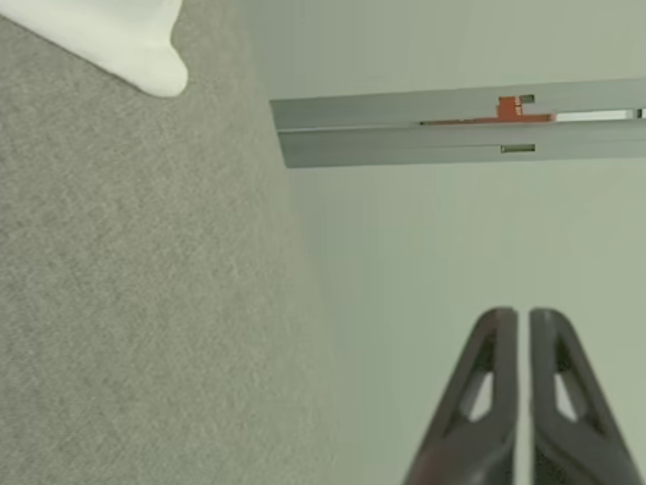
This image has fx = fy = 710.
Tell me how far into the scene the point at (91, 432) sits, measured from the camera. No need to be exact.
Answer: 24 centimetres
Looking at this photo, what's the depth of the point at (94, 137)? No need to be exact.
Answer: 25 centimetres
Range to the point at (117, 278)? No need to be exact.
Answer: 25 centimetres
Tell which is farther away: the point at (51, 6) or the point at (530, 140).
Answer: the point at (530, 140)
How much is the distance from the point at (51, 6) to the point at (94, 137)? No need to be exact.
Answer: 4 centimetres
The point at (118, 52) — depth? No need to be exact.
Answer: 26 centimetres
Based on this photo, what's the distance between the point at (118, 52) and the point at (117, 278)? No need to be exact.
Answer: 7 centimetres
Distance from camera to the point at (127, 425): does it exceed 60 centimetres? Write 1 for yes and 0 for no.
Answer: 0
